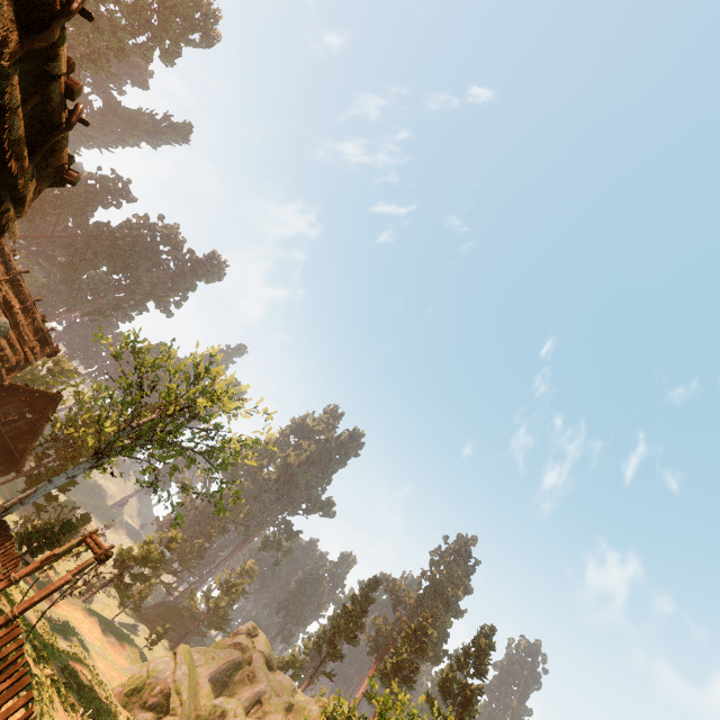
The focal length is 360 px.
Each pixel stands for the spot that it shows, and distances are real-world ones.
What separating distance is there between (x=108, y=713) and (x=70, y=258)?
7620 cm

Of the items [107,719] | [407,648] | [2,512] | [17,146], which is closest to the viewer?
[17,146]

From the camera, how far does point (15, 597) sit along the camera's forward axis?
952 inches

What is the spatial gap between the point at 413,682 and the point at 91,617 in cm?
3803

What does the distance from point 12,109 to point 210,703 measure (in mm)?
38784

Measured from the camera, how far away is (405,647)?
4581 centimetres

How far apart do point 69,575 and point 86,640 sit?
99.6 feet

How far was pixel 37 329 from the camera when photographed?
874 inches

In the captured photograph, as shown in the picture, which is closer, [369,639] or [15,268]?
[15,268]

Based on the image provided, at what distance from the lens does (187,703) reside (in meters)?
27.2

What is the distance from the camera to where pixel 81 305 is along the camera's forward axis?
7375cm

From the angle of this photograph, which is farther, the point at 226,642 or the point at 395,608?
the point at 395,608

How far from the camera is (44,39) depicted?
505cm

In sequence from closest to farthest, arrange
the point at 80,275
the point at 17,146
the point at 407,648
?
the point at 17,146 < the point at 407,648 < the point at 80,275

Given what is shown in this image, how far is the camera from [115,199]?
71.2 metres

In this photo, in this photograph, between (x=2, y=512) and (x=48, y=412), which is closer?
(x=2, y=512)

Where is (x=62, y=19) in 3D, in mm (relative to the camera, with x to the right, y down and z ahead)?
(-4339, -4963, 5250)

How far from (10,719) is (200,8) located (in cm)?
8652

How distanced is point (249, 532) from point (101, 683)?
5453 cm

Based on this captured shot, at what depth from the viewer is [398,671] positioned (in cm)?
4494

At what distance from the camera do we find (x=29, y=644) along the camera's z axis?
15750mm

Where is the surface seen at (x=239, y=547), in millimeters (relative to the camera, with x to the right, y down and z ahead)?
(-25594, 39641, 76188)

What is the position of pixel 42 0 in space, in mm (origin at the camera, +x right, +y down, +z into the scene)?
(-4345, -4914, 4922)
